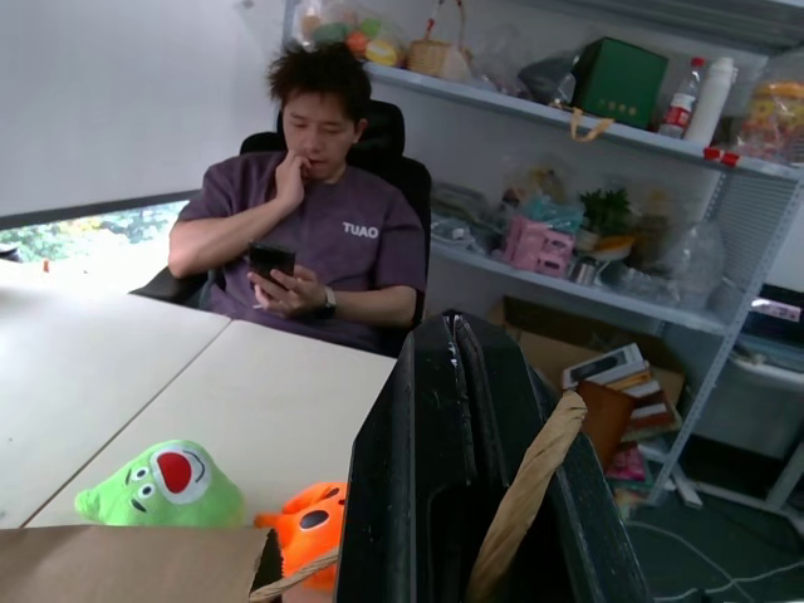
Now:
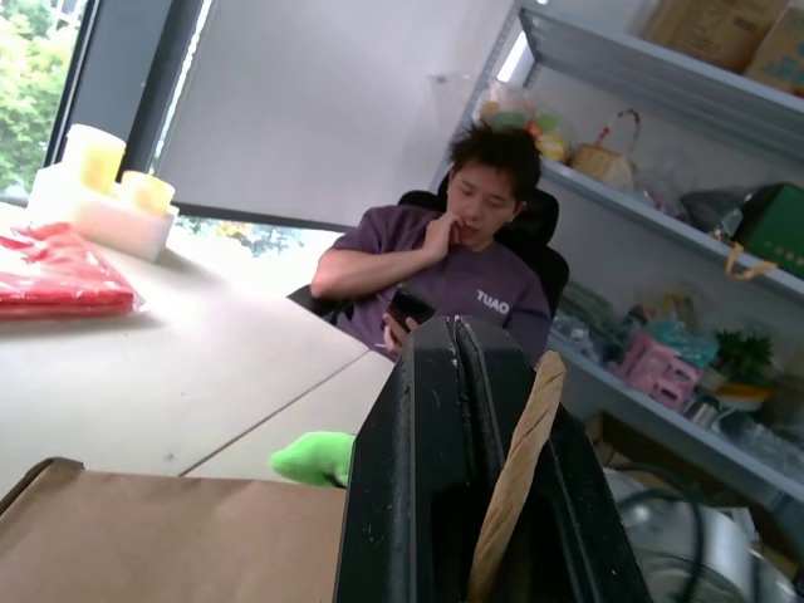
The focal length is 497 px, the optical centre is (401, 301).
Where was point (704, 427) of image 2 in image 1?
[587, 285]
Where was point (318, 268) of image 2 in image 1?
[171, 246]
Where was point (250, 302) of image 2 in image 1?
[84, 311]
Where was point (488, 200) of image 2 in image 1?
[323, 128]
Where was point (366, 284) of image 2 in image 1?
[229, 249]
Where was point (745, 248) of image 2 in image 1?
[583, 110]
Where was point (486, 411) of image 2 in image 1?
on the gripper
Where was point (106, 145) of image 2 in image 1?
out of view
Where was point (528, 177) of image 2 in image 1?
[357, 94]
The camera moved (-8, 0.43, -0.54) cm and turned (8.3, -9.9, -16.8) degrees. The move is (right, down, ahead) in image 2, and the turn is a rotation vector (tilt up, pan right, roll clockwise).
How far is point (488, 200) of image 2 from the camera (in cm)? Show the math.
Same point in image 1: (323, 128)
Lens distortion: small
Without the rotation = (323, 128) rotated by (-8.3, 9.9, 16.8) degrees = (450, 203)
Parallax in x = 450 - 488 = -38 px
Pixels from centre = 450 - 401 = 49 px
Depth = (focal length × move right - pixels from centre × move ahead) / parallax = (497 × (-8) - 49 × (-0.54)) / (-38) = (-3976 - (-26.46)) / (-38) = -3949.54 / (-38) = 103.9 cm
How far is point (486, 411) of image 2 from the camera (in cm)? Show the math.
Same point in image 1: it moves with the camera, so can't triangulate
Depth ≈ 6.5 cm
